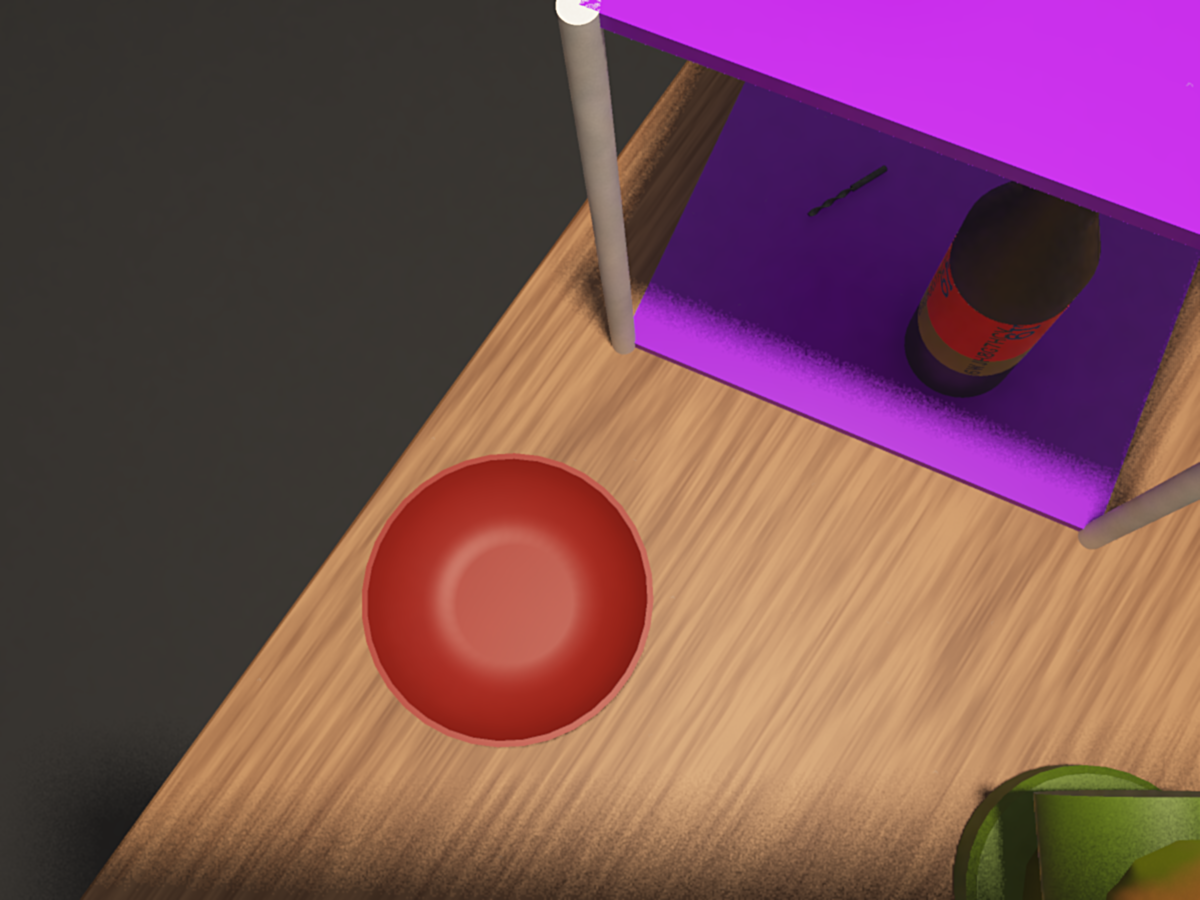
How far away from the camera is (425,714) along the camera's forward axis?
0.605 m

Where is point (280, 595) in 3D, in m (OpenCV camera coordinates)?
(-0.400, 0.182, 1.506)

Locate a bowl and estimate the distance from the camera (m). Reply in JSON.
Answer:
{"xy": [507, 600], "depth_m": 0.646}

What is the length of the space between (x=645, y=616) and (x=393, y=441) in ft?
3.229

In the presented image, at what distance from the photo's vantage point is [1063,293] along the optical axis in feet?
1.688

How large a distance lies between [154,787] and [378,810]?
3.144 ft

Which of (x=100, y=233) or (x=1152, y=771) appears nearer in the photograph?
(x=1152, y=771)

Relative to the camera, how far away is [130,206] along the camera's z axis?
1651 millimetres

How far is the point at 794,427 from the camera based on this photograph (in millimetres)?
664

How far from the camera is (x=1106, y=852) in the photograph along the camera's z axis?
466 mm

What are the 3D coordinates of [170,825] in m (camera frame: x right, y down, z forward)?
(-0.226, 0.198, 0.633)

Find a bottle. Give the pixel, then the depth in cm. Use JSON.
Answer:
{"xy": [1000, 288], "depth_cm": 51.7}

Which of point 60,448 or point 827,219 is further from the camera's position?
point 60,448

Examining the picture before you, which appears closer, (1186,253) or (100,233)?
(1186,253)

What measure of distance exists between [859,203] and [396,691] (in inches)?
14.61

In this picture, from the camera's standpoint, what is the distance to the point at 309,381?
1.572 meters

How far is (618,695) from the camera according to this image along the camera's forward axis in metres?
0.635

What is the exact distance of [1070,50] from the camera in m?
0.358

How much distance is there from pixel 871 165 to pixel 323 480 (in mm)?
1011
